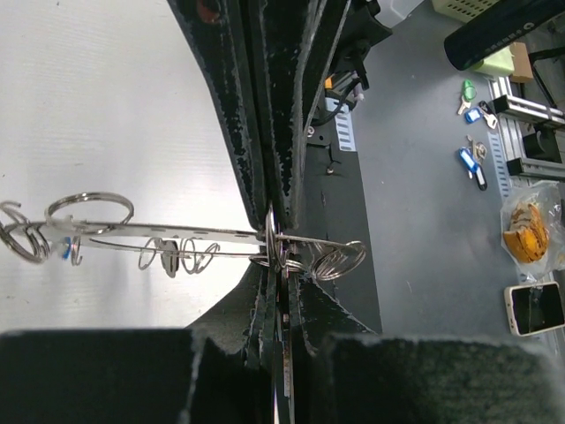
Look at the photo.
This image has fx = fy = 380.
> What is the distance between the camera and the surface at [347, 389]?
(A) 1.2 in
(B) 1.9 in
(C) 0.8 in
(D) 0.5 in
A
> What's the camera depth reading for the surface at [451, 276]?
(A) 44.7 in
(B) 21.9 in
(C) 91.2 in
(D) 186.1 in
B
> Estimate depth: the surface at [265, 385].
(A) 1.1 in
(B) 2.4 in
B
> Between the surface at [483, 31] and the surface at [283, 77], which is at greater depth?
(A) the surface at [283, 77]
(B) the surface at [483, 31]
B
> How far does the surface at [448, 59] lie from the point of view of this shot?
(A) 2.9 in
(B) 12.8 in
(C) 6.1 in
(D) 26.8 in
D
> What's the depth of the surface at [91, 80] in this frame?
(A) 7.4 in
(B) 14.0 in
B
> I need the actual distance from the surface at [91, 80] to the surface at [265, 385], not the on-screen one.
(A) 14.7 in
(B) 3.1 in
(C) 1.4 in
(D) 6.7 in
A
